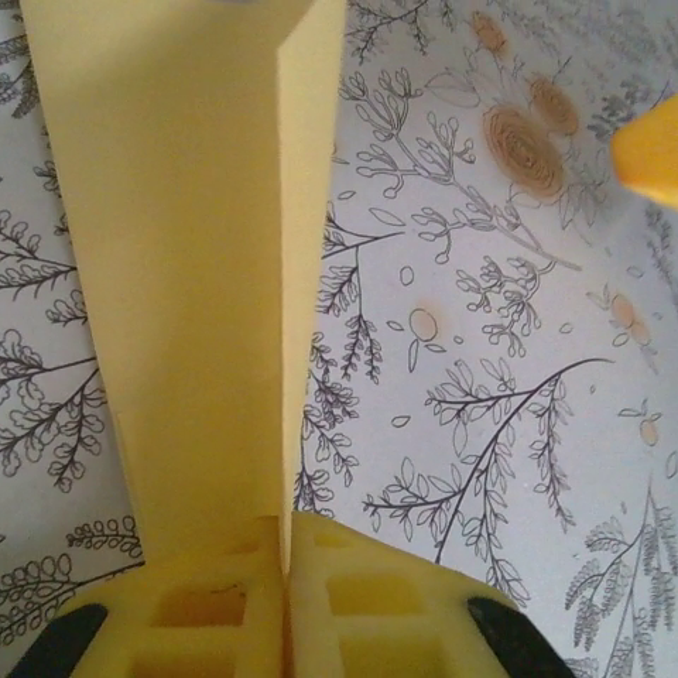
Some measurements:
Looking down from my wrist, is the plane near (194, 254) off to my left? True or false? true
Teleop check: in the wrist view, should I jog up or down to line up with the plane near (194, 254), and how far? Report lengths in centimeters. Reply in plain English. Shift 4.2 centimetres up to line up.
